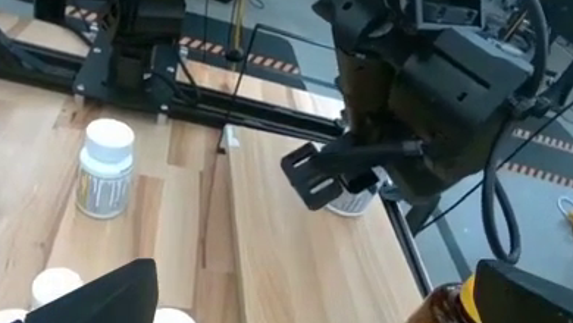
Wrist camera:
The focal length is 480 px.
<question>How far is the point at <156, 93> from where the picture was taken?</question>
<answer>25.7 inches.</answer>
<question>the depth at the point at <321, 81>?</question>
<answer>Its depth is about 119.0 inches.</answer>
<question>Next: depth of the point at <243, 104> minus depth of the point at <97, 289>.</question>
<answer>By about 25.3 inches.</answer>
<question>What's the range from the camera to the point at <263, 112>?</question>
<answer>It's about 28.8 inches away.</answer>
<question>Let me know the depth of the point at <78, 60>.</question>
<answer>I'd estimate 25.9 inches.</answer>
<question>From the camera, how far is the point at <43, 248>?</question>
<answer>Depth: 17.1 inches.</answer>
<question>How far is the point at <321, 81> away from the point at <243, 104>?</question>
<answer>Looks like 92.4 inches.</answer>
